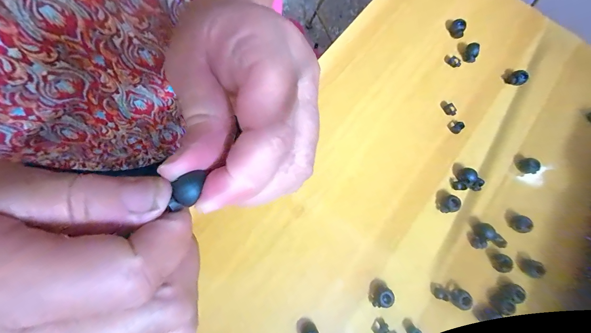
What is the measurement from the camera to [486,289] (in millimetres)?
244

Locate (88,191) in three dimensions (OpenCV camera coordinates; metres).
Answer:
(-0.073, 0.009, 0.095)

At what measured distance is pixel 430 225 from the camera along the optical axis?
260mm

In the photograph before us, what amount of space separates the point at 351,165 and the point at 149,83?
0.22 metres

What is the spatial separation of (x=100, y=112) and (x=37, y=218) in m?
0.17

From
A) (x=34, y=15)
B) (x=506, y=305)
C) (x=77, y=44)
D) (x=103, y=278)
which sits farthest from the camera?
(x=506, y=305)

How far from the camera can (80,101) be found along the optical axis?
0.21 metres

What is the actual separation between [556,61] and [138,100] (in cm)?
49.4

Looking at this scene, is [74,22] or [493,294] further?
[493,294]

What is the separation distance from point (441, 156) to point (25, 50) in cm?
33.8

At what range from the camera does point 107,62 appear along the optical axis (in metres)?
0.20

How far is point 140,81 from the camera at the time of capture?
221 mm

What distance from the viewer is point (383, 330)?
226mm

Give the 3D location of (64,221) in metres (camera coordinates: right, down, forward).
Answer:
(-0.078, 0.019, 0.092)

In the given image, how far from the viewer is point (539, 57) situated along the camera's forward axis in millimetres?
348

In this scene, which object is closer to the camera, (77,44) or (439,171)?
(77,44)

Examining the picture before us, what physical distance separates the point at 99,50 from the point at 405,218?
0.29 meters

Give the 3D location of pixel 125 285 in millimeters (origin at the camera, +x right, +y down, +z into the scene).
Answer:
(-52, 36, 83)

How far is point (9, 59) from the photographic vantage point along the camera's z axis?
0.16 m

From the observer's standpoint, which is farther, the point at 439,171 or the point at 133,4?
the point at 439,171

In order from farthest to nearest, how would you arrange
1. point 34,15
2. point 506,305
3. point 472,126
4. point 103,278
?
point 472,126 > point 506,305 > point 34,15 > point 103,278

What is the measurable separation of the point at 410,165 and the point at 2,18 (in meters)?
0.32

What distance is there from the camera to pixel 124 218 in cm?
9.7
